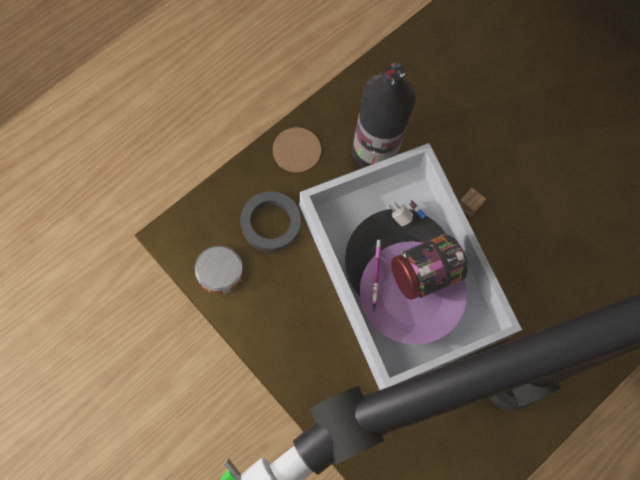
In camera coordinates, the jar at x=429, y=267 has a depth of 1.30 metres.
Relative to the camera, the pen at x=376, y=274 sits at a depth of 1.39 metres.
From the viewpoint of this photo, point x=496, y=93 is 1.55 metres away.
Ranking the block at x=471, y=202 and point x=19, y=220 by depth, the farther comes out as point x=19, y=220.
